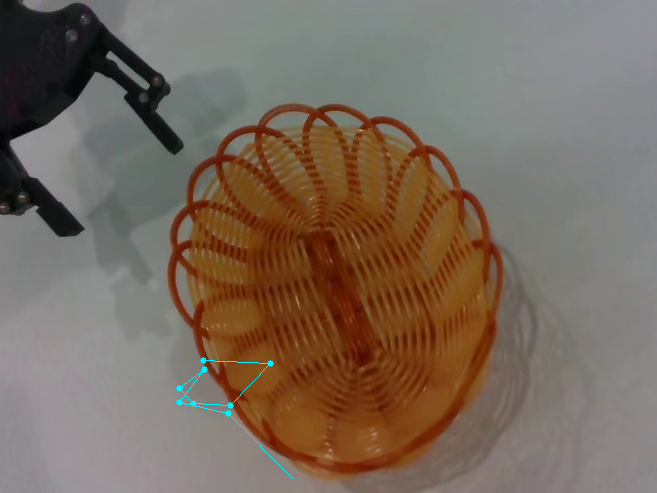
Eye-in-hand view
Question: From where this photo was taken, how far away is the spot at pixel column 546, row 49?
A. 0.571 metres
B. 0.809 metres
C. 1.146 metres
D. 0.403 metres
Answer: D

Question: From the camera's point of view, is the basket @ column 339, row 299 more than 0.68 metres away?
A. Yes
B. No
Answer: B

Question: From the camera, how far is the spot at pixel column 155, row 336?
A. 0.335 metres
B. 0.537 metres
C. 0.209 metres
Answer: A

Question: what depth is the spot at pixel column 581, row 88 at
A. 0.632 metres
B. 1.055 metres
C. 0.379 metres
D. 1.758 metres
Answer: C

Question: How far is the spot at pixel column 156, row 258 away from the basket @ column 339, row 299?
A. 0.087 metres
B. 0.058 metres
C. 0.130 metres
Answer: C

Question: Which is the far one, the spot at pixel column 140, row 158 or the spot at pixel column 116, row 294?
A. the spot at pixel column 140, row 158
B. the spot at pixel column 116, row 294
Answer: A

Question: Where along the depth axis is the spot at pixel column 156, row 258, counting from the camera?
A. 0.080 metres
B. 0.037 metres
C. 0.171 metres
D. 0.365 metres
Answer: D

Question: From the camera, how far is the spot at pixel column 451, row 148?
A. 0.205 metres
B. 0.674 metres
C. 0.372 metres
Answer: C

